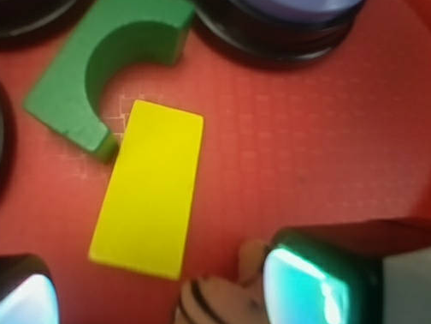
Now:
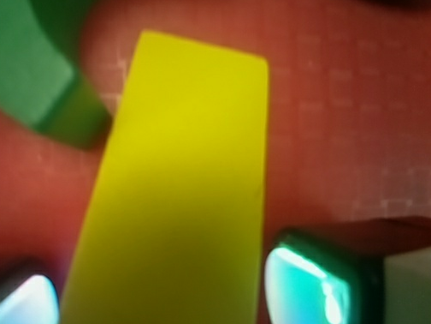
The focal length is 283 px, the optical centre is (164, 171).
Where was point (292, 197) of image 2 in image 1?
[220, 186]
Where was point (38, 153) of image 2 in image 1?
[77, 166]
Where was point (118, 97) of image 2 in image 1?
[121, 134]
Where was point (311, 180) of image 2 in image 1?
[230, 176]
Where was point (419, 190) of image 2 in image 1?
[300, 180]
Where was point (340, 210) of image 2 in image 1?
[249, 193]
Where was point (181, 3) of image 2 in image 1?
[154, 82]
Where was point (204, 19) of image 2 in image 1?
[167, 90]
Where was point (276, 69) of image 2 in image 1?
[208, 116]
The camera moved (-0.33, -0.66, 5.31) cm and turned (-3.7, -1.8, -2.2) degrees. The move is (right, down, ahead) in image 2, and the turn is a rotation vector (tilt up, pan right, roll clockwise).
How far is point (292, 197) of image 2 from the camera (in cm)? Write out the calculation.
In image 1: (220, 186)
Lens distortion: small
With the camera's turn undone = (220, 186) rotated by (3.7, 1.8, 2.2) degrees = (229, 170)
Parallax in x = 229 - 292 = -63 px
Pixels from centre = 229 - 164 = 65 px
Depth = (focal length * move right - pixels from centre * move ahead) / parallax = (283 * (-0.33) - 65 * 5.31) / (-63) = (-93.39 - 345.15) / (-63) = -438.54 / (-63) = 7.0 cm
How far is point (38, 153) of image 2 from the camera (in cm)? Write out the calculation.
In image 1: (77, 166)
Lens distortion: small
With the camera's turn undone = (77, 166) rotated by (3.7, 1.8, 2.2) degrees = (87, 145)
Parallax in x = 87 - 38 = 49 px
Pixels from centre = 87 - 164 = -77 px
Depth = (focal length * move right - pixels from centre * move ahead) / parallax = (283 * (-0.33) - (-77) * 5.31) / 49 = (-93.39 - (-408.87)) / 49 = 315.48 / 49 = 6.4 cm
